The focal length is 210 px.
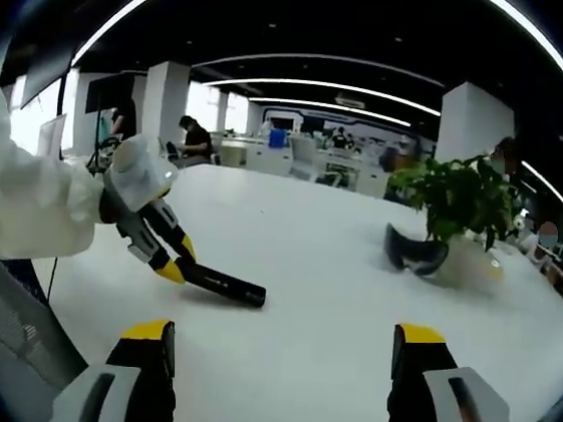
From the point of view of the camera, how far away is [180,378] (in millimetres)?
158

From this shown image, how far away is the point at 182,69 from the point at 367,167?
3897 millimetres

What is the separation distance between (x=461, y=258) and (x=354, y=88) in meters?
4.551

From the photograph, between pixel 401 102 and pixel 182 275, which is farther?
pixel 401 102

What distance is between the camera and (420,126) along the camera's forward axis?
3.805 m

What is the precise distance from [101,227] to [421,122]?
219.73 inches

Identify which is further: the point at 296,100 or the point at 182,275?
the point at 296,100

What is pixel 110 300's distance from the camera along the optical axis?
0.749 feet

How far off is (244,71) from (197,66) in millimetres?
1045

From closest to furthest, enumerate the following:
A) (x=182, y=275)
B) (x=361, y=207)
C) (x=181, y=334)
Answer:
(x=181, y=334) < (x=182, y=275) < (x=361, y=207)

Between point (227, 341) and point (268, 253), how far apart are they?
22.9cm

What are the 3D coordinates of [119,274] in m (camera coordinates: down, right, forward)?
(0.109, -0.291, 0.286)

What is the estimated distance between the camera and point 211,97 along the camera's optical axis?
446.1 centimetres

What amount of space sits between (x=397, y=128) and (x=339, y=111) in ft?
4.796

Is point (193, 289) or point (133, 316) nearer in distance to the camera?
point (133, 316)

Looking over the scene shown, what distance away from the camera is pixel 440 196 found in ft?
1.310

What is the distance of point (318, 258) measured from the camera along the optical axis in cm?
44.2

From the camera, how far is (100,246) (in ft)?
1.124

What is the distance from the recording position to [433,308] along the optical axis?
0.302 meters

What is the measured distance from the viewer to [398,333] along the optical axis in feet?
0.273

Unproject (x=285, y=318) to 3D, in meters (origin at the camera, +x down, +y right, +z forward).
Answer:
(0.154, 0.006, 0.277)

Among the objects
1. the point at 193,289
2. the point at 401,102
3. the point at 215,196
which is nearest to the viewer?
the point at 193,289

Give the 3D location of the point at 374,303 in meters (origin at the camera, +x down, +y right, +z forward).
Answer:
(0.159, 0.163, 0.318)
